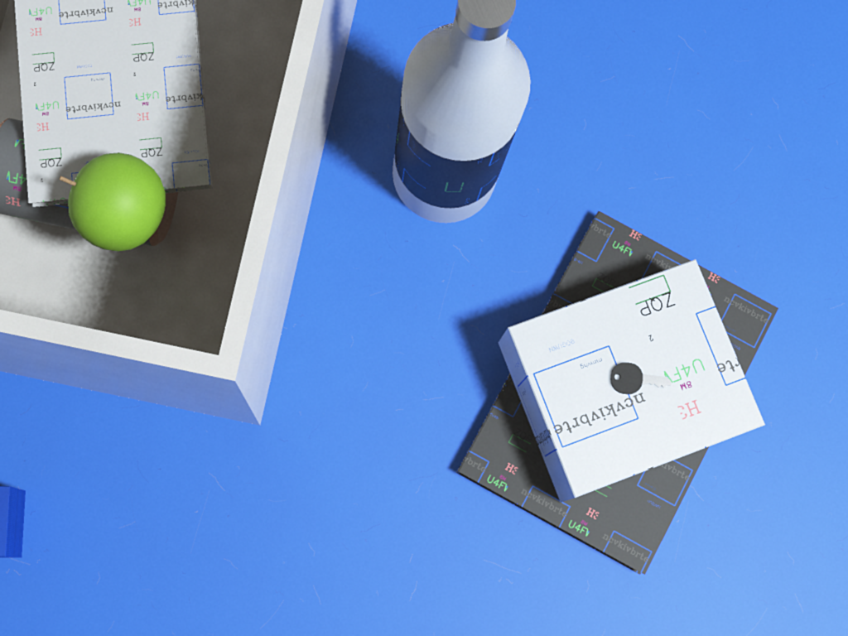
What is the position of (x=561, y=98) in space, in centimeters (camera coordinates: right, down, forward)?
(10.3, -16.3, 100.4)

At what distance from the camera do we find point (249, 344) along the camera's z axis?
0.764 m

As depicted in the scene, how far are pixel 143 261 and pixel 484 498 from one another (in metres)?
0.294

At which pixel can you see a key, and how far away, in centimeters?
[633,378], 88.6 centimeters

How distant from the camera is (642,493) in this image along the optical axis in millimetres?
935

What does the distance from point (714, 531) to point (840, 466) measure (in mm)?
104

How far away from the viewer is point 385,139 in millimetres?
990

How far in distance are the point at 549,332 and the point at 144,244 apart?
29.7 centimetres

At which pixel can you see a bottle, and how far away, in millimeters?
[460, 112], 778 millimeters

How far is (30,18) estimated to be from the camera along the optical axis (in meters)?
0.907

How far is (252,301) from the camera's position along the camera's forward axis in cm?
73.8

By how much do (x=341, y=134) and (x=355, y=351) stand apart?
6.36 inches

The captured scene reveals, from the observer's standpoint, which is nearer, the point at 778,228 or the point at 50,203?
the point at 50,203

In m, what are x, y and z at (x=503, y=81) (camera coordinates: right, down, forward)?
(0.045, -0.135, 0.768)

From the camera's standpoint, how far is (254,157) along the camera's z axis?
97.8 centimetres

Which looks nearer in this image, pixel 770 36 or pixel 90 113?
pixel 90 113

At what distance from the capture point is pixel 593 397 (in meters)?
0.885

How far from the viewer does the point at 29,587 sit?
91.6 centimetres
